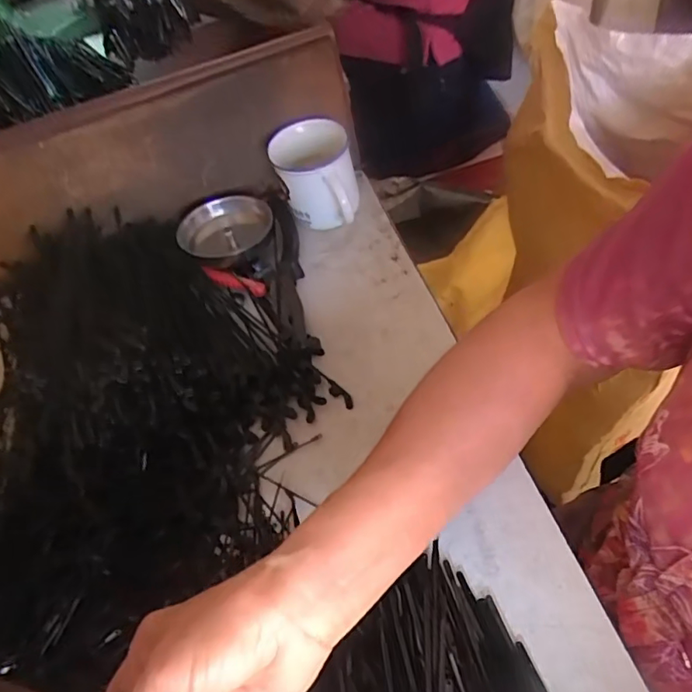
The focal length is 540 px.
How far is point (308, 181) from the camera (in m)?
0.44
